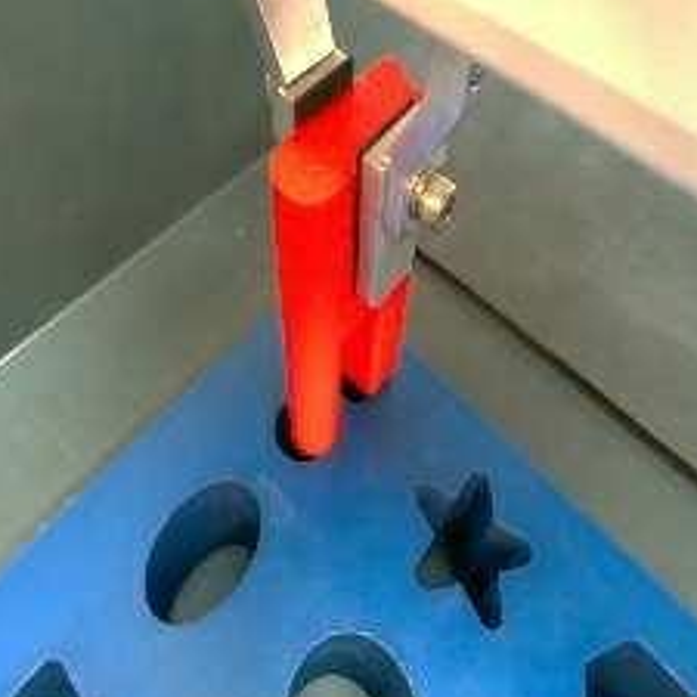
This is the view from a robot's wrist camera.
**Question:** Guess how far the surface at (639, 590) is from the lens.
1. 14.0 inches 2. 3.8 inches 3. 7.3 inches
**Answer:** 3. 7.3 inches

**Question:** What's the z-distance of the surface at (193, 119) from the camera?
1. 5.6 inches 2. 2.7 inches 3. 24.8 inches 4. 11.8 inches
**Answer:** 4. 11.8 inches

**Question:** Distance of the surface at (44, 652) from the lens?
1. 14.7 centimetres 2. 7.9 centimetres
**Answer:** 1. 14.7 centimetres

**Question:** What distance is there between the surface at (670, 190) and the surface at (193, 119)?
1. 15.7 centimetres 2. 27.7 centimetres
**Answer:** 2. 27.7 centimetres

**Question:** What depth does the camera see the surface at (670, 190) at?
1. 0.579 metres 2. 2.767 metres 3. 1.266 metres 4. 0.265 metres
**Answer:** 4. 0.265 metres

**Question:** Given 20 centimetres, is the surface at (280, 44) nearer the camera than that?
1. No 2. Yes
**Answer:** 2. Yes

